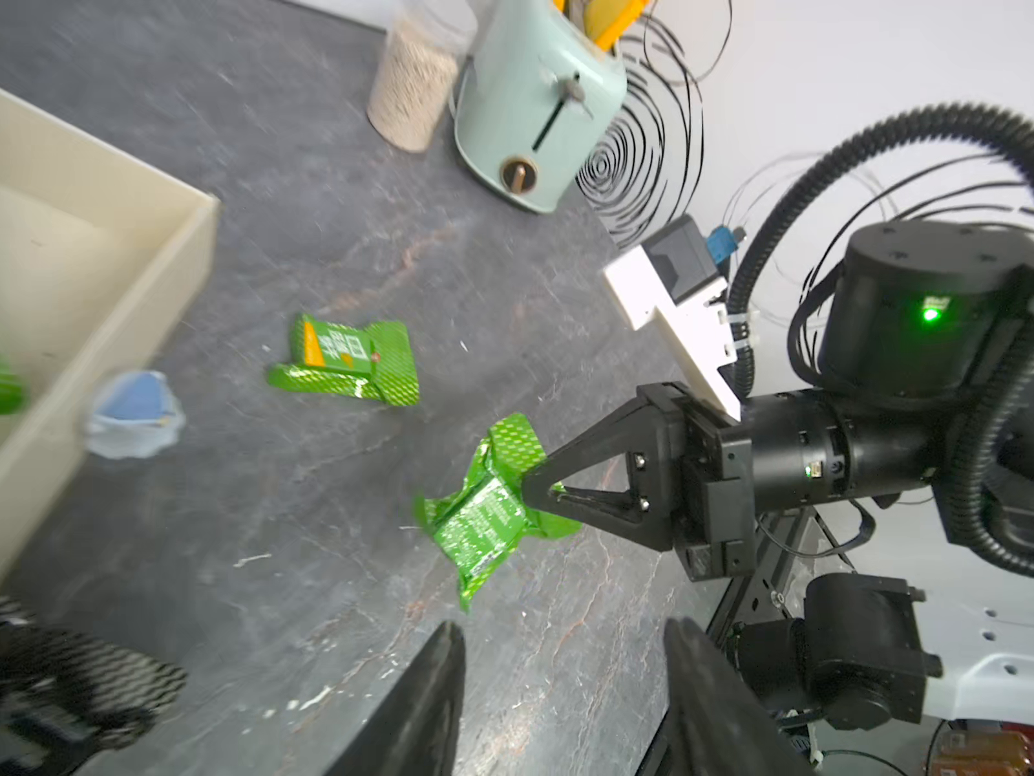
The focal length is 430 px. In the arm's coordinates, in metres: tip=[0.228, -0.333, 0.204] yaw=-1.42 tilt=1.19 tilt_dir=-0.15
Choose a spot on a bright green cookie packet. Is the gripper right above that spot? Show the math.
Bright green cookie packet: pixel (480, 521)
Going straight down, the gripper lands at: (334, 688)
Gap right in the image: about 0.031 m
Gap up in the image: about 0.064 m
Image right, in the arm's axes = (cos(yaw), sin(yaw)) = (cos(-1.42), sin(-1.42)) = (0.150, -0.989)
Image up, in the arm's axes = (-sin(yaw), cos(yaw)) = (0.989, 0.150)
Move = gap right * image right + gap up * image up = 0.031 * (0.150, -0.989) + 0.064 * (0.989, 0.150) = (0.068, -0.021) m
Goal = tip + move = (0.228, -0.333) + (0.068, -0.021) = (0.296, -0.354) m
Length of the move = sqrt(0.068^2 + (-0.021)^2) = 0.071 m
Lined up (within 0.02 m)? 0.071 >= 0.02, so no
